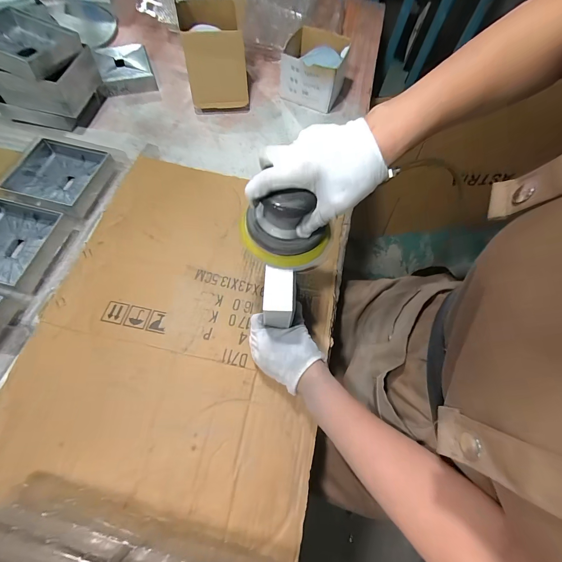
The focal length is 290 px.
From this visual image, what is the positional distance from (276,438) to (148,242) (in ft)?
1.231

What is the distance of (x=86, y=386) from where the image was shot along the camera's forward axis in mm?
400

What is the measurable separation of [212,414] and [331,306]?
0.237 meters

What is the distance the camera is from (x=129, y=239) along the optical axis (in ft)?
1.648

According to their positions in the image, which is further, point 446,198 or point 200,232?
point 446,198

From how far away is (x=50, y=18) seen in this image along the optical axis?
74.4cm

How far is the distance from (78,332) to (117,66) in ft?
2.178

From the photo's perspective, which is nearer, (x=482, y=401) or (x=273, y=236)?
(x=482, y=401)

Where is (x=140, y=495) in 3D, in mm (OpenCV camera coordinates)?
(-169, 257, 344)

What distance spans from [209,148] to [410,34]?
182.8 centimetres

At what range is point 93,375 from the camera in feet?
1.331

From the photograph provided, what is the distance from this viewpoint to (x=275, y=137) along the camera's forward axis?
662 mm

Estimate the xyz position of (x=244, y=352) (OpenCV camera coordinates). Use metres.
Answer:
(-0.053, 0.105, 0.423)

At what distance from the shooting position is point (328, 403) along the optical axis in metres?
0.323

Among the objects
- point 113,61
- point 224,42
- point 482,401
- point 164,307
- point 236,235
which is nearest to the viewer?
point 482,401

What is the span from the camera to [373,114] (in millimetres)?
274

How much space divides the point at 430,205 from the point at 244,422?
133.5 centimetres

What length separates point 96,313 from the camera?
43.6 centimetres

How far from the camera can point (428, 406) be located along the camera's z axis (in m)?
0.327

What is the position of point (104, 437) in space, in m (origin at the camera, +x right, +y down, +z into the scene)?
(-0.230, 0.205, 0.374)

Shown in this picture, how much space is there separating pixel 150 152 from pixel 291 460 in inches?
24.68

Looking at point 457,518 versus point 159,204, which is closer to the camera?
point 457,518

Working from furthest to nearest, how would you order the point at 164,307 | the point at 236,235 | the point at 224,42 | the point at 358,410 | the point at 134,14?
the point at 134,14 > the point at 224,42 > the point at 236,235 > the point at 164,307 > the point at 358,410
